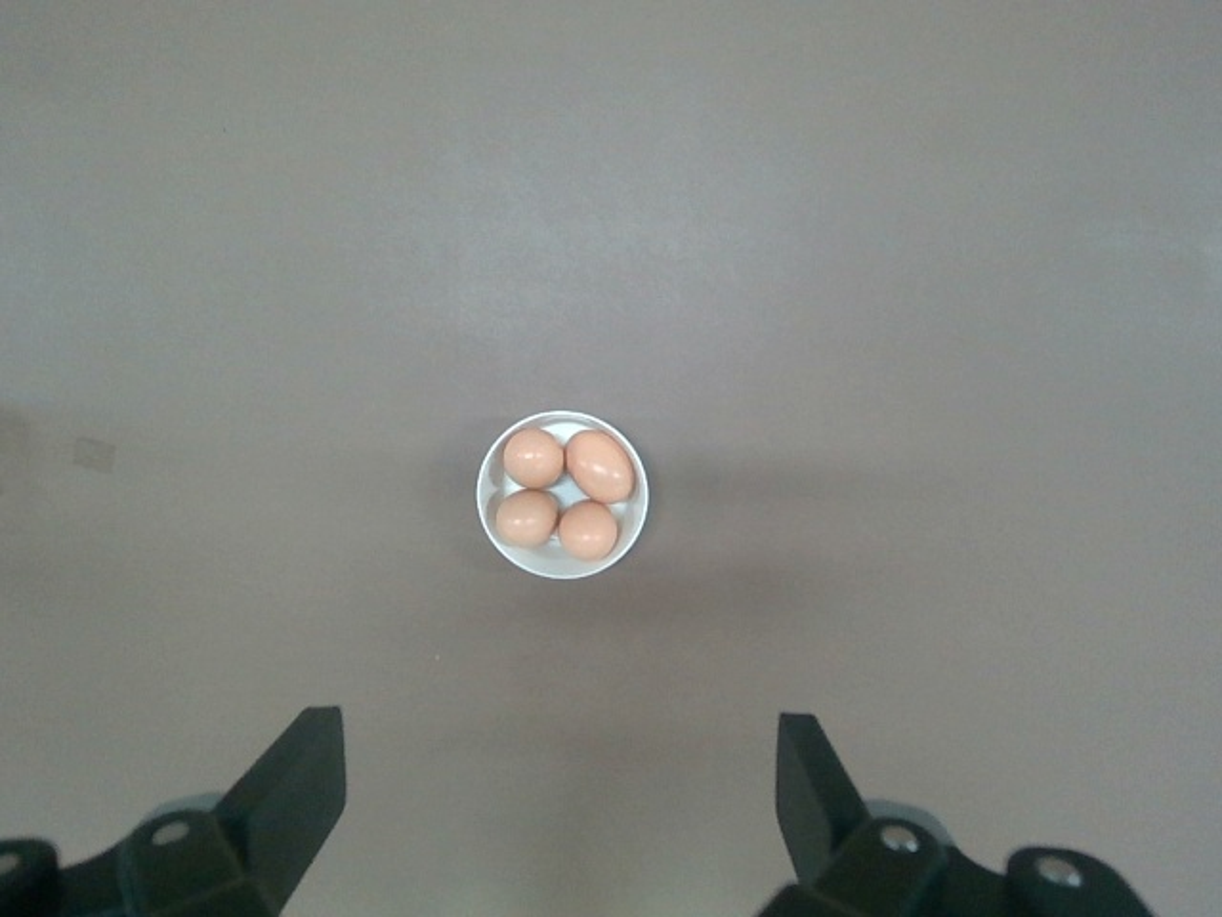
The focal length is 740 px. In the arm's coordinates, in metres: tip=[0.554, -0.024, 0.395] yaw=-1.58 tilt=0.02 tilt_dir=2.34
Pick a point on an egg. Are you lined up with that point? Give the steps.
Egg: pixel (596, 459)
Where the gripper would land: (601, 482)
Offset right in the image ~ -0.003 m
Offset up in the image ~ 0.016 m
Image right, in the arm's axes = (cos(yaw), sin(yaw)) = (cos(-1.58), sin(-1.58)) = (-0.009, -1.000)
Image up, in the arm's axes = (-sin(yaw), cos(yaw)) = (1.000, -0.009)
Move = offset right * image right + offset up * image up = -0.003 * (-0.009, -1.000) + 0.016 * (1.000, -0.009) = (0.016, 0.003) m
New position = tip + move = (0.554, -0.024) + (0.016, 0.003) = (0.570, -0.021) m
Distance to move = sqrt(0.016**2 + 0.003**2) = 0.016 m
Lined up (within 0.02 m)? 0.016 < 0.02, so yes
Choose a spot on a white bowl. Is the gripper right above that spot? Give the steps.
White bowl: pixel (548, 562)
Where the gripper would land: (601, 482)
Offset right in the image ~ -0.038 m
Offset up in the image ~ -0.058 m
Image right, in the arm's axes = (cos(yaw), sin(yaw)) = (cos(-1.58), sin(-1.58)) = (-0.009, -1.000)
Image up, in the arm's axes = (-sin(yaw), cos(yaw)) = (1.000, -0.009)
Move = offset right * image right + offset up * image up = -0.038 * (-0.009, -1.000) + (-0.058) * (1.000, -0.009) = (-0.058, 0.039) m
New position = tip + move = (0.554, -0.024) + (-0.058, 0.039) = (0.496, 0.015) m
Distance to move = sqrt((-0.058)**2 + 0.039**2) = 0.070 m
Lined up (within 0.02 m)? 0.070 >= 0.02, so no
